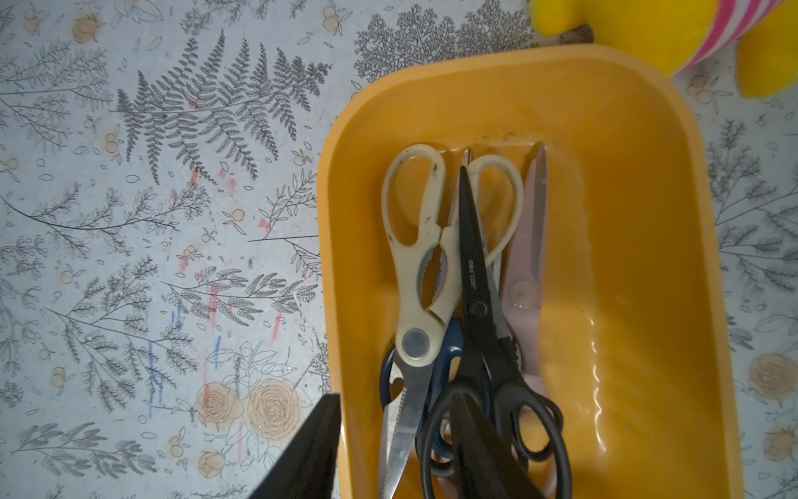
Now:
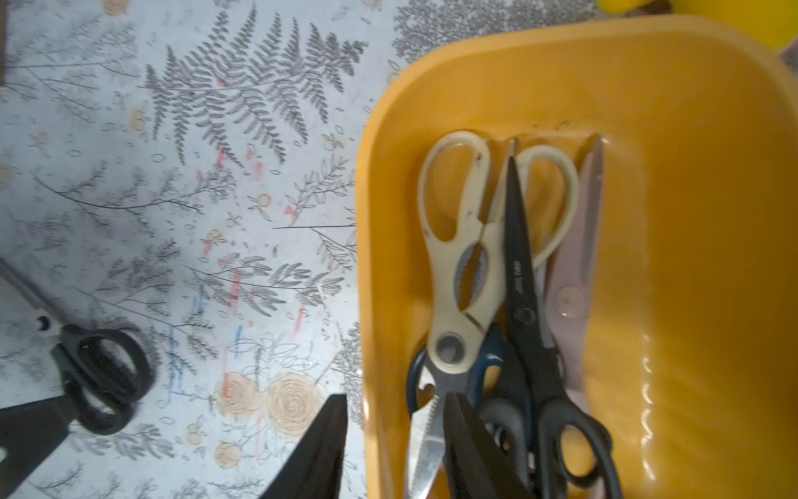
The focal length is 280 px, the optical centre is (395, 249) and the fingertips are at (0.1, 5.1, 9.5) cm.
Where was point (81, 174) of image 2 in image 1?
[53, 197]
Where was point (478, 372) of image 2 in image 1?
[443, 364]
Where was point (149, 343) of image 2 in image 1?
[128, 360]
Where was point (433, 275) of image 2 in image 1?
[398, 277]
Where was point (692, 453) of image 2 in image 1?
[637, 425]
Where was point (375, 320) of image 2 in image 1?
[340, 321]
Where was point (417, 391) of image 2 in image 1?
[389, 386]
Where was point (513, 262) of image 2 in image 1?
[467, 261]
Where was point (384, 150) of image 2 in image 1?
[345, 164]
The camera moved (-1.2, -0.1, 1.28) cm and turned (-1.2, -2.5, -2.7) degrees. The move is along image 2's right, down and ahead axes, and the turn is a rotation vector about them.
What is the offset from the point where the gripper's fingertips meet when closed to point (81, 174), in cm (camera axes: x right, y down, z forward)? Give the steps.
In image 1: (53, 197)
Lens distortion: small
With the camera's turn undone = (53, 197) rotated by (1.2, 2.5, 2.7) degrees = (83, 179)
Disparity in y = 179 - 174 = 5 px, too small to triangulate
Depth by eye ~ 20.0 cm
Right of the camera ~ -22.5 cm
Down from the camera ~ -5.0 cm
Offset = (right, down, depth) - fingertips = (-22.5, -5.0, 20.0) - (0.1, 5.1, 9.5) = (-22.6, -10.1, 10.5) cm
Between the fingers? no
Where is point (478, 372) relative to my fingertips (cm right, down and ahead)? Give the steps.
In image 1: (443, 364)
Lens distortion: small
With the camera's turn undone = (443, 364) rotated by (1.2, 2.5, 2.7) degrees = (450, 361)
Disparity in x = 450 - 478 = -28 px
Pixels from centre = 450 - 395 = 55 px
Depth = (focal length * move right - pixels from centre * move ahead) / disparity = (280 * (-1.2) - 55 * 1.28) / (-28) = (-336 - 70.4) / (-28) = -406.4 / (-28) = 14.5 cm
Right of the camera ~ 4.3 cm
Down from the camera ~ 6.0 cm
Offset = (right, down, depth) - fingertips = (4.3, 6.0, 14.5) - (0.1, 5.1, 9.5) = (4.2, 0.9, 5.0) cm
Between the fingers? no
